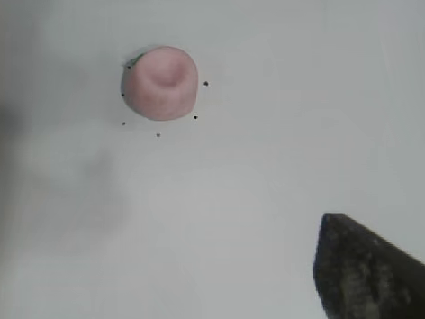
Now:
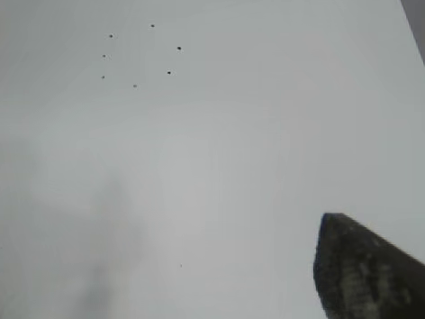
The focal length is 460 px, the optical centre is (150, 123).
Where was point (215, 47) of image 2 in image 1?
[245, 82]
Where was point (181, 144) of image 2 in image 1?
[208, 210]
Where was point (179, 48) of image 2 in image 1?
[206, 83]
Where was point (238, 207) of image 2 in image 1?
[267, 288]
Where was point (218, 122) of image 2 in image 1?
[247, 182]
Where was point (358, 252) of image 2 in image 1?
on the gripper
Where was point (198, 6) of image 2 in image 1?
[225, 24]
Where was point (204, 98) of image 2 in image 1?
[232, 151]
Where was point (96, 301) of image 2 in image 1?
out of view
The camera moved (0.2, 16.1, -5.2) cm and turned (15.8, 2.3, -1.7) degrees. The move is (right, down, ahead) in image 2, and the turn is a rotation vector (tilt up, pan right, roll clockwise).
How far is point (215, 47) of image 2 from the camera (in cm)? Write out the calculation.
Match in image 1: (245, 82)
Lens distortion: small
Corrected for the turn = (245, 82) rotated by (-15.8, -2.3, 1.7) degrees = (226, 212)
Shift in y = 212 - 47 = 165 px
Pixels from centre = 212 - 123 = 89 px
Depth = (focal length * move down - pixels from centre * move ahead) / shift = (460 * 16.1 - 89 * (-5.2)) / 165 = (7406 - (-462.8)) / 165 = 7868.8 / 165 = 47.7 cm
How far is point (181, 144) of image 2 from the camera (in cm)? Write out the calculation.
Match in image 1: (208, 210)
Lens distortion: small
Corrected for the turn = (208, 210) rotated by (-15.8, -2.3, 1.7) degrees = (189, 353)
Shift in y = 353 - 144 = 209 px
Pixels from centre = 353 - 123 = 230 px
Depth = (focal length * move down - pixels from centre * move ahead) / shift = (460 * 16.1 - 230 * (-5.2)) / 209 = (7406 - (-1196)) / 209 = 8602 / 209 = 41.2 cm
